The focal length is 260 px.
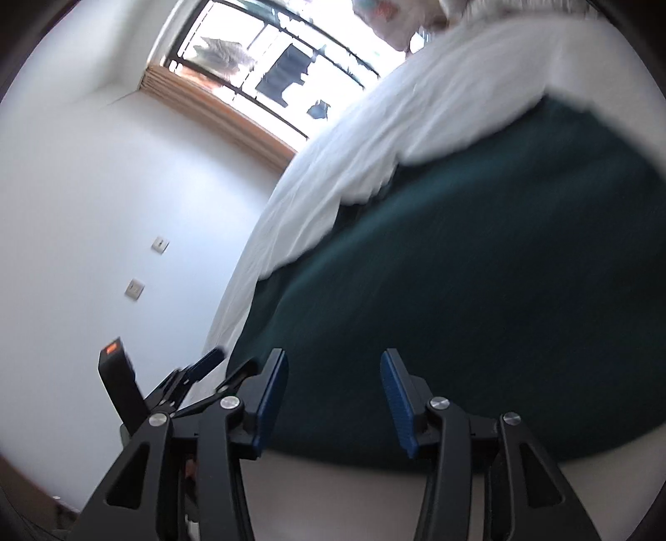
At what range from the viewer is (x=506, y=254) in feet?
0.39

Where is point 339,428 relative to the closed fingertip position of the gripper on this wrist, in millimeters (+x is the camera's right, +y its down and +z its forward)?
(2, 57, 22)

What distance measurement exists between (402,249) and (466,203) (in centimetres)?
6.1

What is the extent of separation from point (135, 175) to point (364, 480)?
2.02m

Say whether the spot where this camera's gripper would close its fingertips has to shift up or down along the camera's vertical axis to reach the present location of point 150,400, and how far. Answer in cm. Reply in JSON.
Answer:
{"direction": "down", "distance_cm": 6.2}

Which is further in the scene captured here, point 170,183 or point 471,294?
point 170,183

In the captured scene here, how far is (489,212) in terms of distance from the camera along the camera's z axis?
0.456 ft

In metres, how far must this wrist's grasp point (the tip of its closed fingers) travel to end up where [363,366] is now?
0.04

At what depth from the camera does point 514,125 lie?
14.7cm

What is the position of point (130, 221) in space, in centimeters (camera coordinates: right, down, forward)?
(-126.2, -41.4, 116.6)

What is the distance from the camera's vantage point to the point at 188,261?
4.556 ft

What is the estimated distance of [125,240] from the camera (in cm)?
111.4

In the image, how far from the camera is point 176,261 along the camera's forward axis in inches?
52.37

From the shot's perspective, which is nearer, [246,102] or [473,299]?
[473,299]

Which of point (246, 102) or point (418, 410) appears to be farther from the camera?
point (246, 102)

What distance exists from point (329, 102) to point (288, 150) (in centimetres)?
67.7

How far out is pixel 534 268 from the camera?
0.10m

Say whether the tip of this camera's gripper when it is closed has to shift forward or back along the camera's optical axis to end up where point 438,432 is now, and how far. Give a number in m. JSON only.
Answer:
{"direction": "back", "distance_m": 0.063}

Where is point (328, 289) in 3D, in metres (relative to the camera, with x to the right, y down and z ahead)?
(-0.005, 0.002, 0.236)

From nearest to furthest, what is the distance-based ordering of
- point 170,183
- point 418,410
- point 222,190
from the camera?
point 418,410 < point 170,183 < point 222,190

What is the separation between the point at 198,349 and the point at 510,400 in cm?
146.1

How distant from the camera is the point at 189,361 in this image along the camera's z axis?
1187 millimetres

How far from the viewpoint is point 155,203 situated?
4.345 feet

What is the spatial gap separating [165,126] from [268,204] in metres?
1.77

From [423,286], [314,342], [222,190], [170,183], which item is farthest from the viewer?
[222,190]

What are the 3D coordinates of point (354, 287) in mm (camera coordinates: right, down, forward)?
(17, 0, 208)

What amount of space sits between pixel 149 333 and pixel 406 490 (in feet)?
4.64
